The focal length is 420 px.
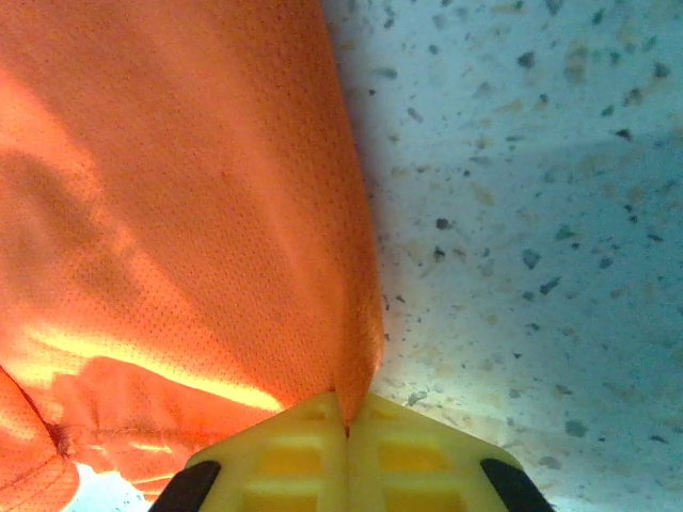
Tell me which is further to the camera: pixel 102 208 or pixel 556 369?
pixel 102 208

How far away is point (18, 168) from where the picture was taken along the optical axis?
0.097 meters

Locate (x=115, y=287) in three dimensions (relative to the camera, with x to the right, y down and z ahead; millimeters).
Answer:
(-53, 6, 96)

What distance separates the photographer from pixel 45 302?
0.347 feet

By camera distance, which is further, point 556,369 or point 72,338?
point 72,338

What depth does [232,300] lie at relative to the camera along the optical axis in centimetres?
8.8

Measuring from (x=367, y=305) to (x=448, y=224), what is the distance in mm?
21

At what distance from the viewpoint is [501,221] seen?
0.063 meters

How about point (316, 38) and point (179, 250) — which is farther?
point (179, 250)

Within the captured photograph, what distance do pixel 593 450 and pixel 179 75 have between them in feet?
0.325

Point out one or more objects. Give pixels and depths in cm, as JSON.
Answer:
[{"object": "orange cloth", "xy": [215, 213], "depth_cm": 8.2}]

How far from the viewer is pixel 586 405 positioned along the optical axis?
0.230 ft

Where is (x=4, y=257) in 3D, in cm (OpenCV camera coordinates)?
(-9.0, -0.1, 11.0)

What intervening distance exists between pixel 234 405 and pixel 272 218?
0.053 meters

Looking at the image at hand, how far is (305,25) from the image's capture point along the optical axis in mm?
61

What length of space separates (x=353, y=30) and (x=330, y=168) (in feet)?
0.067

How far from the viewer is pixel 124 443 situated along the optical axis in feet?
0.407

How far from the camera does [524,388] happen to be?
0.074m
